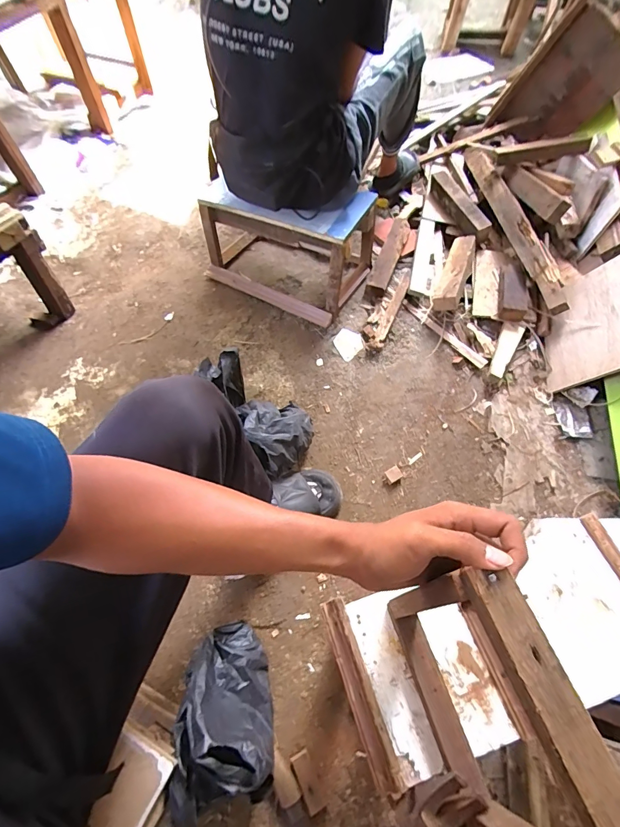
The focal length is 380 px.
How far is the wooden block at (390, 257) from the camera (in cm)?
119.1
